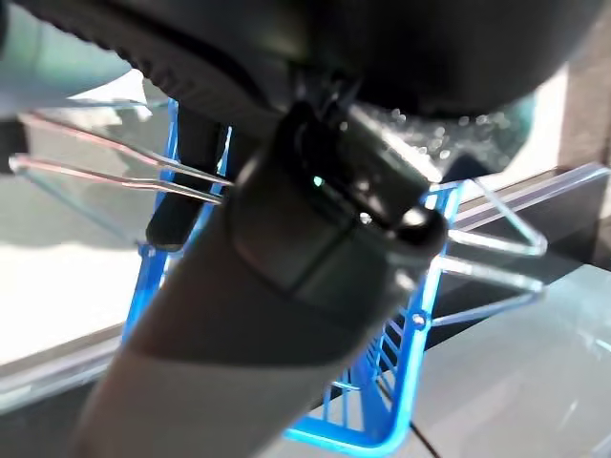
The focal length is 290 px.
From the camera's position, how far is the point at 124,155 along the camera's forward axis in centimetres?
49.6

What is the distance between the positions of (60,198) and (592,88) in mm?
1312

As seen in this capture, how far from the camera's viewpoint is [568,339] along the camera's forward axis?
719mm

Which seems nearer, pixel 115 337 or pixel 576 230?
pixel 115 337

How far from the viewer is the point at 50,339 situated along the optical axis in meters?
0.54

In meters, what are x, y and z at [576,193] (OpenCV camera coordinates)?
(0.743, -0.151, 0.792)

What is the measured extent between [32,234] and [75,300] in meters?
0.14

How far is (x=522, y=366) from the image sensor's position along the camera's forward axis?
0.68 meters

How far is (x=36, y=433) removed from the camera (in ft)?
1.45

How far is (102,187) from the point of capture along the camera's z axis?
0.50 metres

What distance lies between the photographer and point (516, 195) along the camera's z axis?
2.479 feet

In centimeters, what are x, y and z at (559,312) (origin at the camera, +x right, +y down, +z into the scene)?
(69.2, 17.9, 79.1)

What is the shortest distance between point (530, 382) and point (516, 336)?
133 millimetres

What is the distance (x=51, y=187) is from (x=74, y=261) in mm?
135

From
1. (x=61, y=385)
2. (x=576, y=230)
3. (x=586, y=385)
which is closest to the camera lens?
(x=61, y=385)

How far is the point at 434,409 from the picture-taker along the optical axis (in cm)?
63.4

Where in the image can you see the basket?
[381, 421]

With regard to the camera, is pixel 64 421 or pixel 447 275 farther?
pixel 447 275
